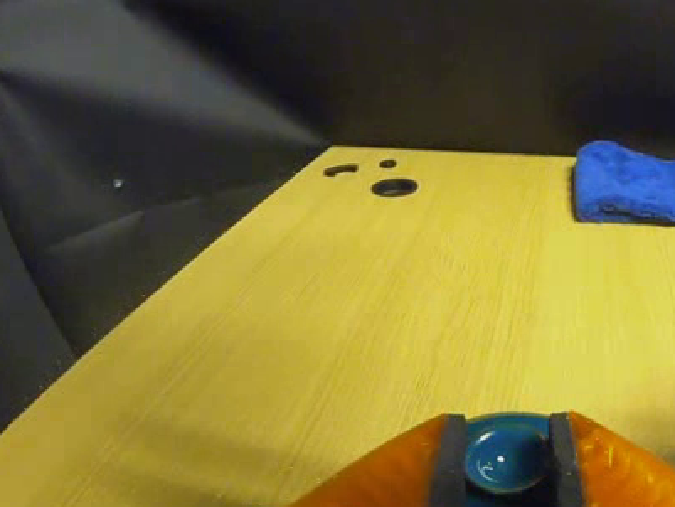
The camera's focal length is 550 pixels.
For this image, determine the depth of the point at (280, 78). Answer in a sentence.
The point at (280, 78) sits about 710 mm away.

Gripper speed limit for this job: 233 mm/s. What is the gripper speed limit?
The gripper speed limit is 233 mm/s.

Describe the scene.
A gripper with orange fingers and dark tips holds a glossy teal object above a light wooden table. A folded blue cloth lies near the far right edge, and a few dark shapes that look like cutouts are near the far left corner. Black walls or sheeting surround the table.

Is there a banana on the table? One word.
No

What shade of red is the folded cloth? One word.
Blue

